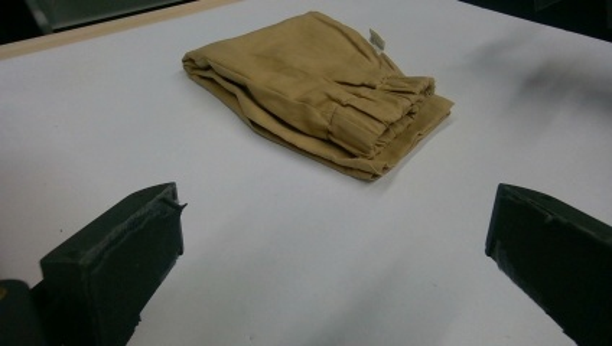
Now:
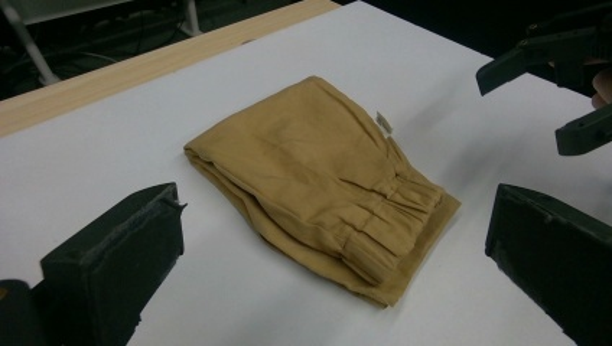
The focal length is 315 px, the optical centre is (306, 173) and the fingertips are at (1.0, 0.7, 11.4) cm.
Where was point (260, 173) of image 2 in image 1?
[252, 69]
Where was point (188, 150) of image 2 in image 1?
[186, 62]
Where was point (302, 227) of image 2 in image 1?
[290, 105]
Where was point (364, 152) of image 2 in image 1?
[356, 65]
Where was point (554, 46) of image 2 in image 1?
out of view
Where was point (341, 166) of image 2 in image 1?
[332, 71]
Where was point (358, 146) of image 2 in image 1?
[351, 61]
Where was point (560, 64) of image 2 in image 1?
out of view
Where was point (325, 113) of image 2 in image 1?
[320, 37]
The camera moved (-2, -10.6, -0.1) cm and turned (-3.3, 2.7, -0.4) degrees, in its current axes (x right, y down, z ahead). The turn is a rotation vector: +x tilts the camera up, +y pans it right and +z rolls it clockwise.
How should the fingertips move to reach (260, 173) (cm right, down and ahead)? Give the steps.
Same point in image 1: (252, 69)
Lens distortion: small
Corrected for the turn = (252, 69) rotated by (3.3, -2.7, 0.4) degrees = (236, 47)
Disparity in y = 47 − 173 = -126 px
Pixels from centre = 47 − 173 = -126 px
Depth = (focal length × move down − pixels from centre × move ahead) / disparity = (315 × (-10.6) − (-126) × (-0.1)) / (-126) = (-3339 − 12.6) / (-126) = -3351.6 / (-126) = 26.6 cm
Right of the camera = (x − centre x) × depth / focal length = (260 − 306) × 26.6 / 315 = -3.9 cm
Down from the camera = (y − centre y) × depth / focal length = (173 − 173) × 26.6 / 315 = 0.0 cm
Offset = (right, down, depth) − fingertips = (-3.9, 0.0, 26.6) − (1.0, 0.7, 11.4) = (-4.9, -0.7, 15.2) cm
Between the fingers? no
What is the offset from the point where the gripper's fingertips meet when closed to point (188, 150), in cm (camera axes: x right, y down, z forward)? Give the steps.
Same point in image 1: (186, 62)
Lens distortion: small
Corrected for the turn = (186, 62) rotated by (3.3, -2.7, 0.4) degrees = (167, 38)
Disparity in y = 38 − 150 = -112 px
Pixels from centre = 38 − 173 = -135 px
Depth = (focal length × move down − pixels from centre × move ahead) / disparity = (315 × (-10.6) − (-135) × (-0.1)) / (-112) = (-3339 − 13.5) / (-112) = -3352.5 / (-112) = 29.9 cm
Right of the camera = (x − centre x) × depth / focal length = (188 − 306) × 29.9 / 315 = -11.2 cm
Down from the camera = (y − centre y) × depth / focal length = (150 − 173) × 29.9 / 315 = -2.2 cm
Offset = (right, down, depth) − fingertips = (-11.2, -2.2, 29.9) − (1.0, 0.7, 11.4) = (-12.2, -2.9, 18.5) cm
Between the fingers? no
